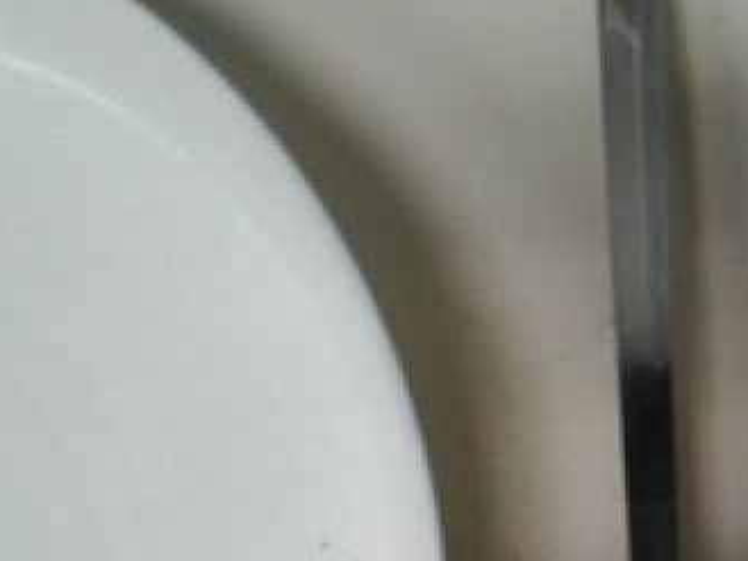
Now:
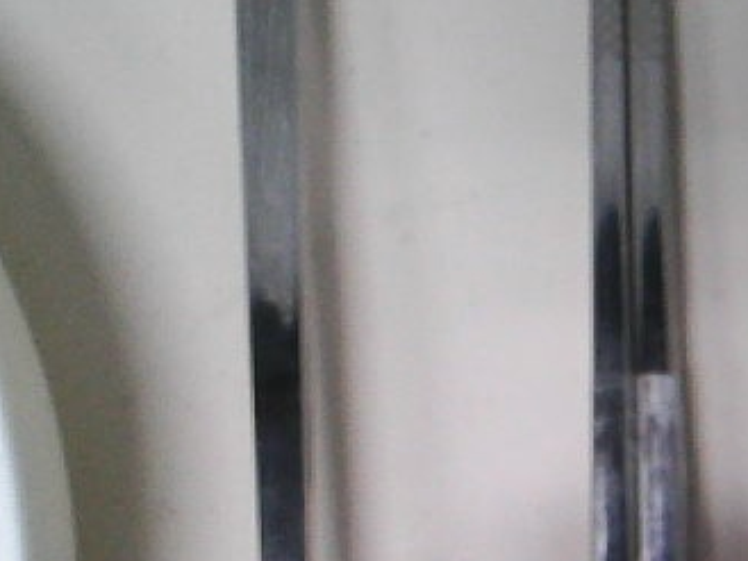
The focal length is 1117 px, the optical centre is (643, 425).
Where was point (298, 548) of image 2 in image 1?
out of view
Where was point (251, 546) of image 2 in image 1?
out of view
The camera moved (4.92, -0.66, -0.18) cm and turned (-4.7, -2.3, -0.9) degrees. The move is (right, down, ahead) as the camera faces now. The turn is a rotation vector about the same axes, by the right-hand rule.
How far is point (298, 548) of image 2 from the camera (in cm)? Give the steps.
In image 1: out of view, so can't triangulate
Depth by eye: about 13.3 cm
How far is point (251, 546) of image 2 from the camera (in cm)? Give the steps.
In image 1: out of view, so can't triangulate
Depth by eye: about 13.8 cm
